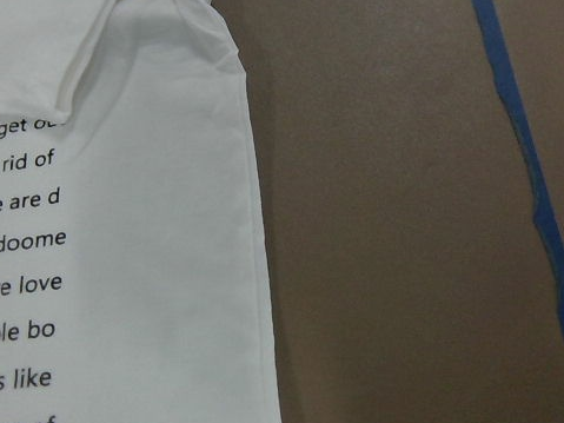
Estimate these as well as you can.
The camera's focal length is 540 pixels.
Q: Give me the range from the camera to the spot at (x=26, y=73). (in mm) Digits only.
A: 299
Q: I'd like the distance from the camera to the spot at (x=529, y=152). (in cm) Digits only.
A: 24.7
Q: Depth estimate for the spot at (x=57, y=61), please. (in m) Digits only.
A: 0.297
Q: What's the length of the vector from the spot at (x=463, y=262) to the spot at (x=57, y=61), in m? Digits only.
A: 0.234
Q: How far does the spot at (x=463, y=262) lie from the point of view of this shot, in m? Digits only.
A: 0.238
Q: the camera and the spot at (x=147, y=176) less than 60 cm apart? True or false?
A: True
